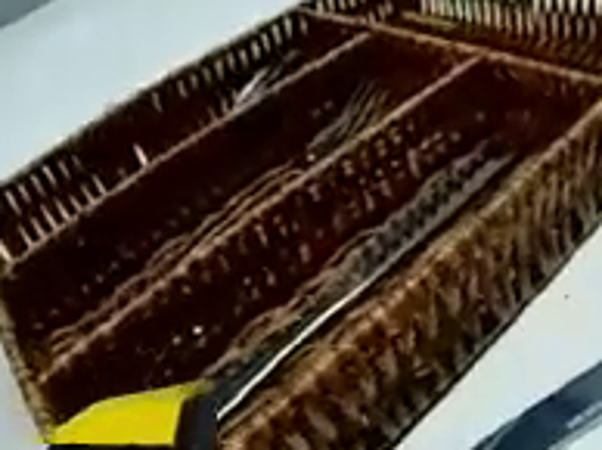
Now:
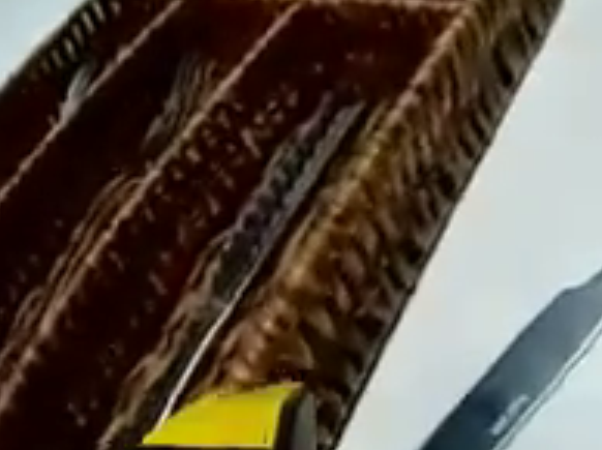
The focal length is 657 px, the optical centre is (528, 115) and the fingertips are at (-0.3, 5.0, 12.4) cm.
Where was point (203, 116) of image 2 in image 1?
[375, 130]
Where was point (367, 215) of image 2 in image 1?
[509, 226]
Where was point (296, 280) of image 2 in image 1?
[426, 275]
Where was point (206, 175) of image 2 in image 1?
[370, 178]
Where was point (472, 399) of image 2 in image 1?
[556, 397]
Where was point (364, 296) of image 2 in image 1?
[490, 295]
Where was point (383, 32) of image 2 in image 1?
[543, 98]
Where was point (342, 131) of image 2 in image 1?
[490, 174]
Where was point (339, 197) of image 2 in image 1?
[482, 214]
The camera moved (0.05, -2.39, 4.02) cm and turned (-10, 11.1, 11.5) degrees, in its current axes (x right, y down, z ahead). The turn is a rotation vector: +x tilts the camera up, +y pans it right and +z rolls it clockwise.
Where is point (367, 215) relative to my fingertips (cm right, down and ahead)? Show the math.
Match in image 1: (509, 226)
Lens distortion: small
With the camera's turn undone = (509, 226) rotated by (10, -11.1, -11.5) degrees = (392, 126)
Parallax in y = 126 - 215 = -89 px
Pixels from centre = 126 - 115 = 11 px
Depth = (focal length * move down - pixels from centre * move ahead) / parallax = (657 * (-2.39) - 11 * 4.02) / (-89) = (-1570.23 - 44.22) / (-89) = -1614.45 / (-89) = 18.1 cm
Right of the camera ≈ -4.6 cm
Down from the camera ≈ 2.9 cm
From the fingertips = (right, down, depth) - fingertips = (-4.6, 2.9, 18.1) - (-0.3, 5.0, 12.4) = (-4.3, -2.1, 5.7) cm
Would the fingertips close on that exact spot? no
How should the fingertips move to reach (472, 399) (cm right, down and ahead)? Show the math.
Match in image 1: (556, 397)
Lens distortion: noticeable, but triangulation still works here
With the camera's turn undone = (556, 397) rotated by (10, -11.1, -11.5) degrees = (472, 272)
Parallax in y = 272 - 399 = -127 px
Pixels from centre = 272 - 115 = 157 px
Depth = (focal length * move down - pixels from centre * move ahead) / parallax = (657 * (-2.39) - 157 * 4.02) / (-127) = (-1570.23 - 631.14) / (-127) = -2201.37 / (-127) = 17.3 cm
Right of the camera ≈ -1.6 cm
Down from the camera ≈ 8.1 cm
From the fingertips = (right, down, depth) - fingertips = (-1.6, 8.1, 17.3) - (-0.3, 5.0, 12.4) = (-1.3, 3.1, 4.9) cm
Would the fingertips close on that exact spot? no
